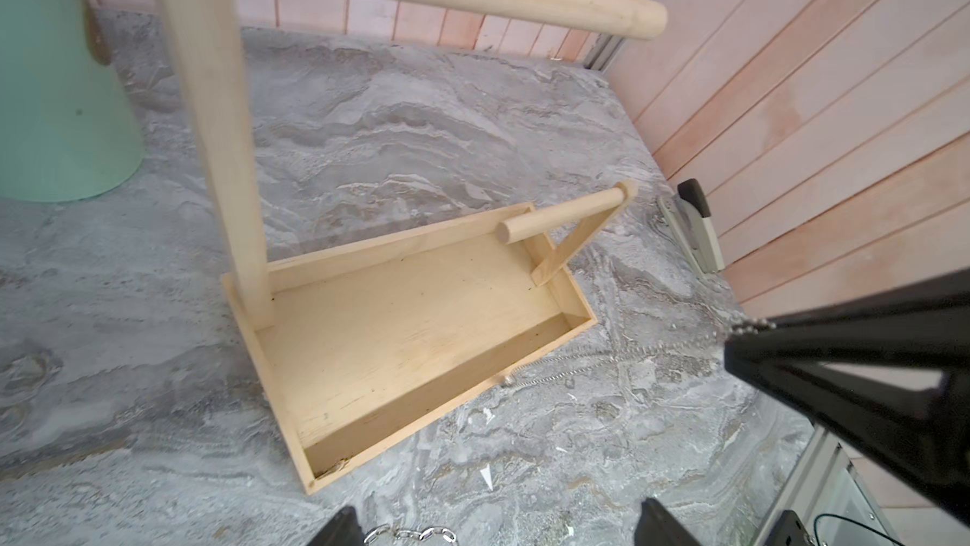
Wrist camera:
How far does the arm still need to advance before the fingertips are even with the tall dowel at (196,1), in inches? 2.1 inches
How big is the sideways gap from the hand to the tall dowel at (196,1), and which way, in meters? Left by 0.077 meters
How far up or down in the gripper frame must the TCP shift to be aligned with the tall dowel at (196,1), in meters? Up by 0.112 meters
